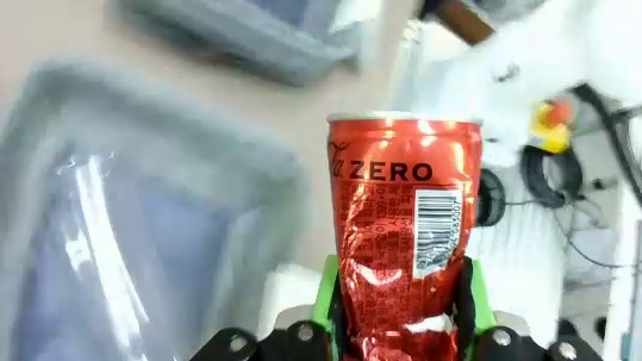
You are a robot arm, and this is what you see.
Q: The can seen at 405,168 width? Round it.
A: roughly 0.04m
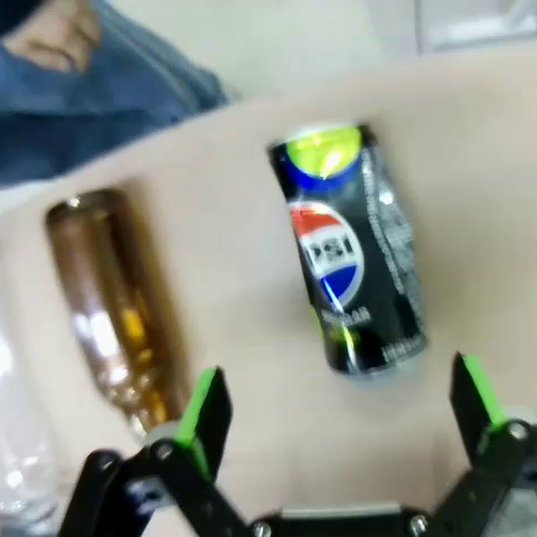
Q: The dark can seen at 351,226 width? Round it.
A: roughly 0.05m
